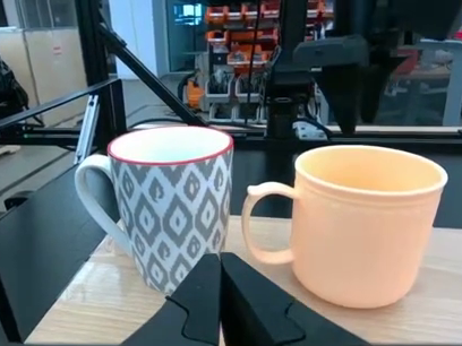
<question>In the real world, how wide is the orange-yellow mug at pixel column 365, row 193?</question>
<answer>11.1 centimeters</answer>
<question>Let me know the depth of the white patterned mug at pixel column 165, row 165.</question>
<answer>21.1 centimeters</answer>
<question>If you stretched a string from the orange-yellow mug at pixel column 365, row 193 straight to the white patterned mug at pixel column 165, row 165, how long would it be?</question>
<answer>10.9 centimeters</answer>
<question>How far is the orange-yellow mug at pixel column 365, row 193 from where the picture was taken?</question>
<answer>19.5 centimeters</answer>
